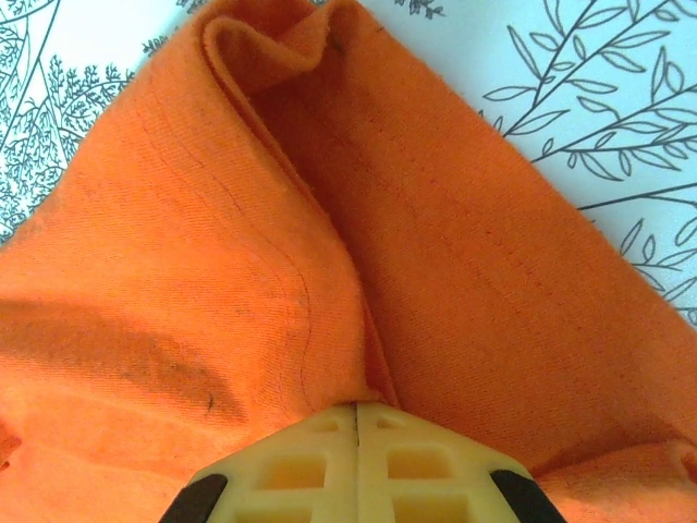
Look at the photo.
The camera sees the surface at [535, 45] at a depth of 6.8cm.
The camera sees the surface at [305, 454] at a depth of 7.0cm.
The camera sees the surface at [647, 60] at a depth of 6.3cm.
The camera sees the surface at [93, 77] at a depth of 10.6cm.
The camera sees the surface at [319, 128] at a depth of 8.2cm.
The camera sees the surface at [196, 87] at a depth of 7.1cm.
